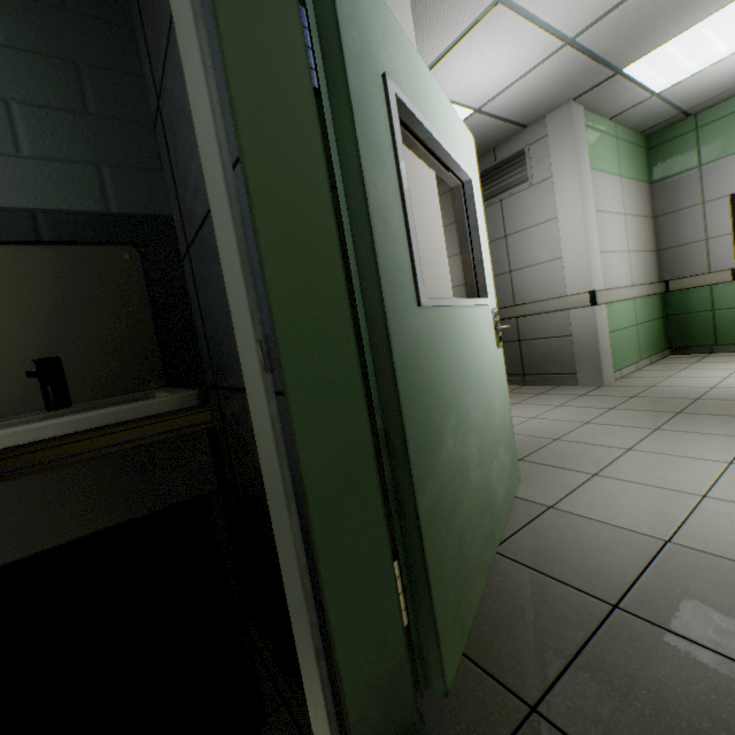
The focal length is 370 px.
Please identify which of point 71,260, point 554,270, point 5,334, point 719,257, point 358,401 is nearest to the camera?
point 358,401

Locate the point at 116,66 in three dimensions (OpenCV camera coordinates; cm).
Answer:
(-88, -106, 129)

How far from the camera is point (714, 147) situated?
492cm

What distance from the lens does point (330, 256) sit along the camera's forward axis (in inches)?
33.5

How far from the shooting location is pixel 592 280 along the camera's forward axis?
4316 millimetres

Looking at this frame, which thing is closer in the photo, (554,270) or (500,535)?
(500,535)

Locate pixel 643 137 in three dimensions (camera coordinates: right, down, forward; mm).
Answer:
(4060, -3385, 5402)

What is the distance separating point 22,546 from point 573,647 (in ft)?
4.76

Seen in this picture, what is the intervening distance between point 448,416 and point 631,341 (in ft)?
16.3

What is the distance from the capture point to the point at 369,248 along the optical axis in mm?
923

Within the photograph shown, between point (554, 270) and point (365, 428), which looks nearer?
point (365, 428)

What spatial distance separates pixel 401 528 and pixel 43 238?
1.42m

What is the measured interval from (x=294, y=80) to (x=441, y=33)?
9.73 ft

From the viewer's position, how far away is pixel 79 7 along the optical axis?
1.24m

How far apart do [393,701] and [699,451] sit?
8.03 ft

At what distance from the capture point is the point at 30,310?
1.12m

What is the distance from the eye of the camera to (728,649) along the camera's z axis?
3.43 feet

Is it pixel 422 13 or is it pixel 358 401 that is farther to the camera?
pixel 422 13

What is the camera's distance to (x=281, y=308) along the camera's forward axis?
0.78m

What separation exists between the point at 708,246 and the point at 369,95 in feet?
21.0

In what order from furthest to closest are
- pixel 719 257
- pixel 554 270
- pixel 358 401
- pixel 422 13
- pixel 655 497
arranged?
pixel 719 257, pixel 554 270, pixel 422 13, pixel 655 497, pixel 358 401

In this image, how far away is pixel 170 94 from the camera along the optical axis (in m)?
1.09

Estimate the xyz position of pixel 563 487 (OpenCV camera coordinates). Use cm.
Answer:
(113, 70, 213)
